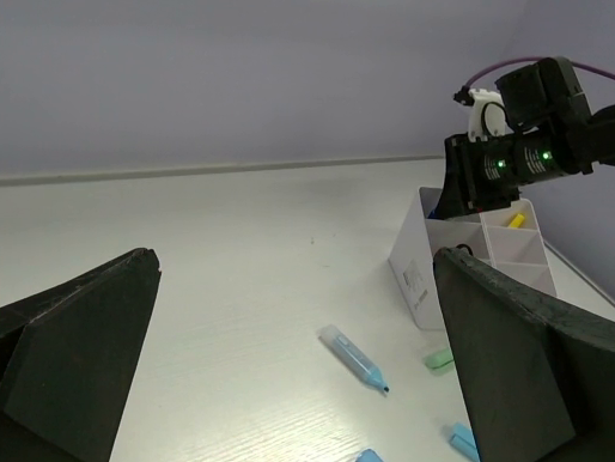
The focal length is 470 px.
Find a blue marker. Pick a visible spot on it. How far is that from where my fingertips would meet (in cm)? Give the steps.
Where the fingertips would meet: at (294, 256), depth ≈ 14.9 cm
Blue marker: at (364, 369), depth ≈ 53.4 cm
Forward = object depth − fingertip depth = 53.4 − 14.9 = 38.5 cm
Right of the fingertips ≈ 6.4 cm
Down from the fingertips ≈ 17.1 cm
Distance = √(forward² + right² + down²) = √(38.5² + 6.4² + 17.1²) = 42.6 cm
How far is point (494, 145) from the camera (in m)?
0.533
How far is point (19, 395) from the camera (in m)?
0.082
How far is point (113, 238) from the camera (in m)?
0.609
